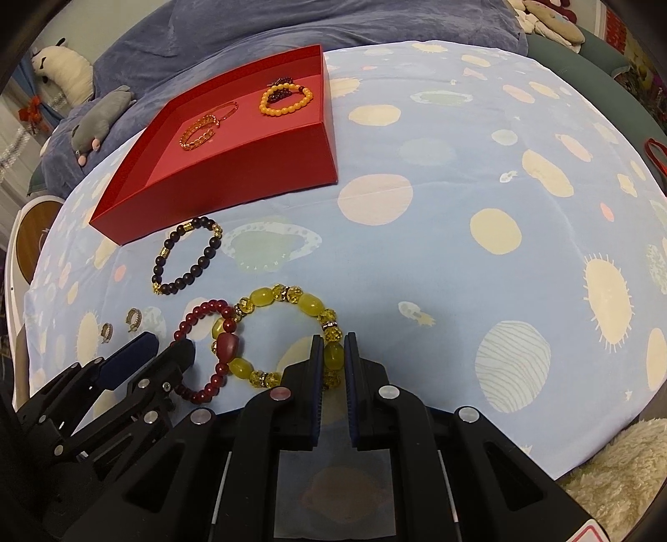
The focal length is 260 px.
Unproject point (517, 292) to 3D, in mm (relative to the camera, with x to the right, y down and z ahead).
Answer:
(102, 6, 118)

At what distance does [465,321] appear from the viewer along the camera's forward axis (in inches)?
4.70

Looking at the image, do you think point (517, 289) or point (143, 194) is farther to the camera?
point (143, 194)

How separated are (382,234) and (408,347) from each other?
2.62 inches

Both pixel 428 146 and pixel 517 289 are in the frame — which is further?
pixel 428 146

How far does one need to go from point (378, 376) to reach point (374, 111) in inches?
8.97

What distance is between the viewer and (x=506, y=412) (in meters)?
0.096

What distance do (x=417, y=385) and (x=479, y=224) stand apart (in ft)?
0.335

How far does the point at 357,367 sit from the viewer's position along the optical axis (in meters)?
0.093

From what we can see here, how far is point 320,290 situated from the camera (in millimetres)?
142

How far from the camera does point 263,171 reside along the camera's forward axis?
15.4cm

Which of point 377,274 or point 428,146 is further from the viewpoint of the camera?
point 428,146

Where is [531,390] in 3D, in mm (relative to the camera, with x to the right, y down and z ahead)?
(102, 56, 96)

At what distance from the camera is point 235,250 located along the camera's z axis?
0.545 feet

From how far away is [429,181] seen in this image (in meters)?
0.158

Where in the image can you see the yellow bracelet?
[310, 306]

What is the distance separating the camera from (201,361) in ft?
0.454

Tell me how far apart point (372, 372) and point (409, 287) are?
5.7 cm
